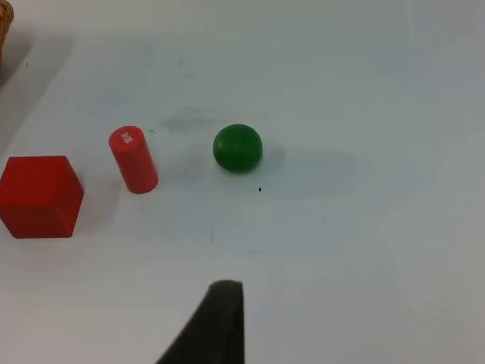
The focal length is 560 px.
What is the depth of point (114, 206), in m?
0.498
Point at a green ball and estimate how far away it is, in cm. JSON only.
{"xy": [238, 143], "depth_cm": 49.4}
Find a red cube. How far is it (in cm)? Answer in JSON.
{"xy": [39, 194], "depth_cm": 44.6}
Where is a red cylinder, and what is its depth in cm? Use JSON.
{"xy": [127, 141], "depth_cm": 46.6}
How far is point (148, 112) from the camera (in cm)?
57.4
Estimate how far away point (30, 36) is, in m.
0.667
